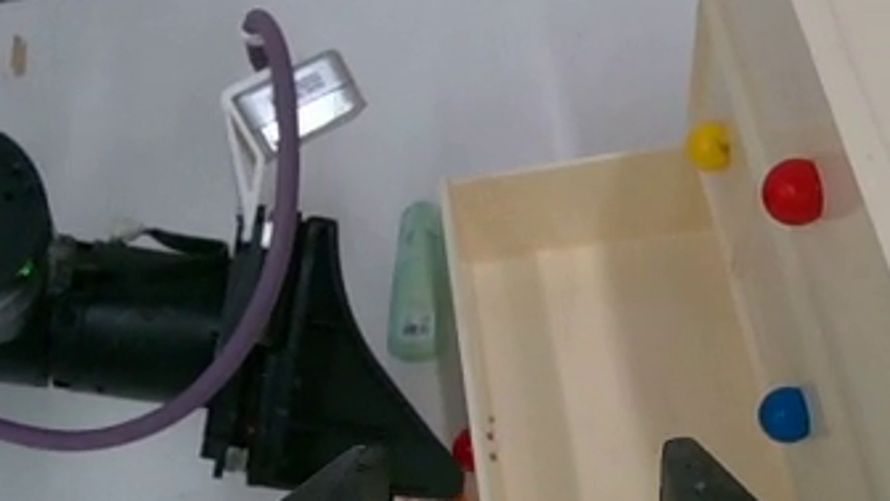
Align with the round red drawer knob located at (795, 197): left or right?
right

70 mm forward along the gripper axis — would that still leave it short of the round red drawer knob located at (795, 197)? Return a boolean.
True

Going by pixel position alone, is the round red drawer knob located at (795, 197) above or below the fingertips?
Above

